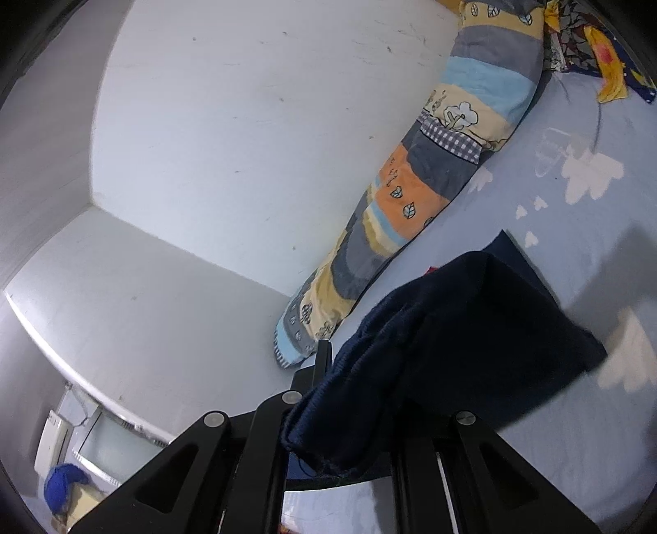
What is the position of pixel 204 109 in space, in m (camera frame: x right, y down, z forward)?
(-0.623, -0.835, 0.915)

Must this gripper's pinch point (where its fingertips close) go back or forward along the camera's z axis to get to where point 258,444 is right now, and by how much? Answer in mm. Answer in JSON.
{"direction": "back", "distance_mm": 72}

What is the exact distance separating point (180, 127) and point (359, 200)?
1034 mm

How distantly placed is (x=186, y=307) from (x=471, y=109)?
4.952 ft

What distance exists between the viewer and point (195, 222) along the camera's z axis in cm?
133.8

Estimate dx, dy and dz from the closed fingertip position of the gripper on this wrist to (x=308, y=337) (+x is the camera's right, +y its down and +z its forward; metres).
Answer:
(-0.102, 0.211, 0.942)

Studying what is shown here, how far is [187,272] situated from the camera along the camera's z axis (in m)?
1.385

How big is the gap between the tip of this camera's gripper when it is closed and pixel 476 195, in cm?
56.1

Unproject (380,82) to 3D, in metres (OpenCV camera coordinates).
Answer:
(0.207, -0.843, 0.823)

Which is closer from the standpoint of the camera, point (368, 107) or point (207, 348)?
point (368, 107)

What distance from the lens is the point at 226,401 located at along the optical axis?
103.5cm

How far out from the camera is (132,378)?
0.846 metres

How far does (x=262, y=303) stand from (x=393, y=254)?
3.262ft

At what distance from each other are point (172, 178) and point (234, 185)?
41.2cm

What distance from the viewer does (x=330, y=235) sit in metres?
1.350

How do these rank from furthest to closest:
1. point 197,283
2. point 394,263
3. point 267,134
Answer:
1. point 197,283
2. point 267,134
3. point 394,263

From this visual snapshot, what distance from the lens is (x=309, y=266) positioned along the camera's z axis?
59.17 inches

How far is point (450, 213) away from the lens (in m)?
0.585

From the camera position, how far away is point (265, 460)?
0.051 m

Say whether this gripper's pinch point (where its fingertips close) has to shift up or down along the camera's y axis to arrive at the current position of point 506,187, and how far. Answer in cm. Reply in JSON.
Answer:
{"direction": "up", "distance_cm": 22.6}

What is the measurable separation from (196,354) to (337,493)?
96.6 cm

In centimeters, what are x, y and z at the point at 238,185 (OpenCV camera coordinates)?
(-48.9, -49.2, 119.4)

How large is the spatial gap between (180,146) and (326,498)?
1610 millimetres

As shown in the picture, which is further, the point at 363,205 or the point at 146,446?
the point at 146,446

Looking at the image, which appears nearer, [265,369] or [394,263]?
[394,263]

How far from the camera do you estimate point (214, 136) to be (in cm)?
101.7

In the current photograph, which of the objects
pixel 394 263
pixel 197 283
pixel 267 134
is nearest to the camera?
pixel 394 263
